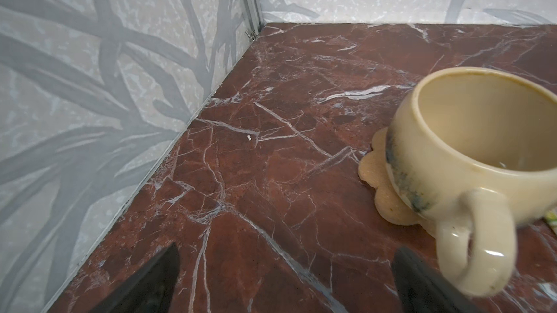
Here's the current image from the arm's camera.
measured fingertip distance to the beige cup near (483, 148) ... 7.4 inches
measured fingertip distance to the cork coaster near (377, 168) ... 6.2 inches
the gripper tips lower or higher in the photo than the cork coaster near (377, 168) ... lower
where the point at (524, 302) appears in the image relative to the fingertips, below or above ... below
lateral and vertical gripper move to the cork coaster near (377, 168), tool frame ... right 3.7 inches, down 1.6 inches
